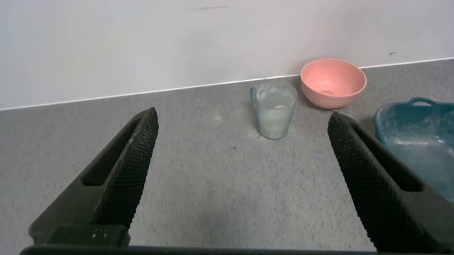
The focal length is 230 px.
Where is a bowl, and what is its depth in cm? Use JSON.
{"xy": [333, 82], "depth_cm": 58.6}
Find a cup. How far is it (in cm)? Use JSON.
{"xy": [274, 110], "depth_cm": 45.2}
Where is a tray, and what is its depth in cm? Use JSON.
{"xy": [418, 134], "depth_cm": 47.5}
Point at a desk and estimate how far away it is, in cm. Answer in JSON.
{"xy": [213, 163], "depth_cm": 49.8}
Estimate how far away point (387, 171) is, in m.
0.084
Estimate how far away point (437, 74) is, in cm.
61.7
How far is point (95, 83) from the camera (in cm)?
65.8
